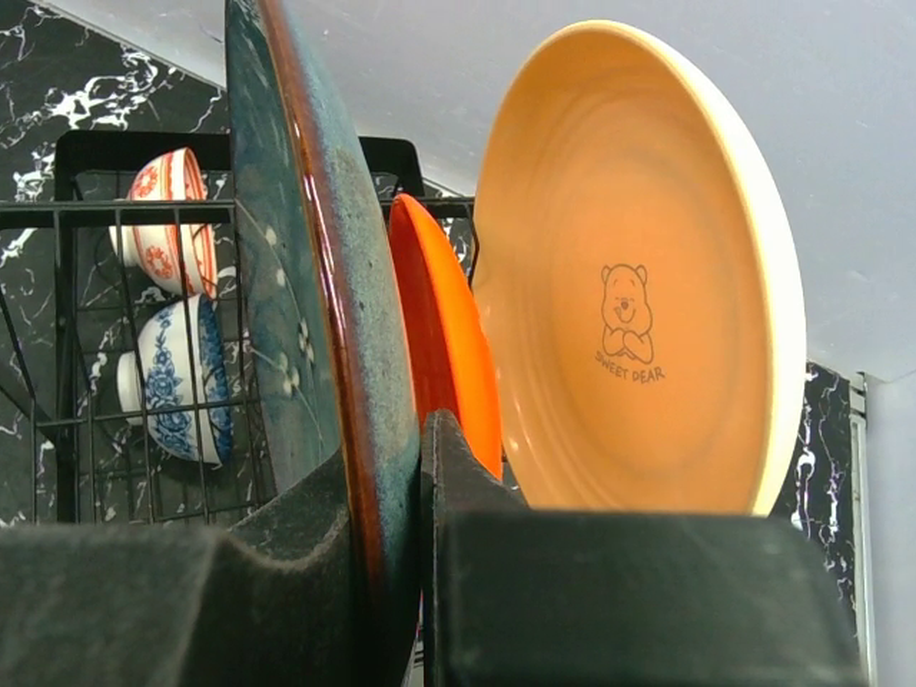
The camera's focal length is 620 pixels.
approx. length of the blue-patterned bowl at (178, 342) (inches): 3.7
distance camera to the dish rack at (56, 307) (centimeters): 45.5
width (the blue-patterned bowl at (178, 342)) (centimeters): 6.6
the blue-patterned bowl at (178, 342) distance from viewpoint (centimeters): 37.5
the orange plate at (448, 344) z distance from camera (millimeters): 189
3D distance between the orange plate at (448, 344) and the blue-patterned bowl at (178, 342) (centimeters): 24.6
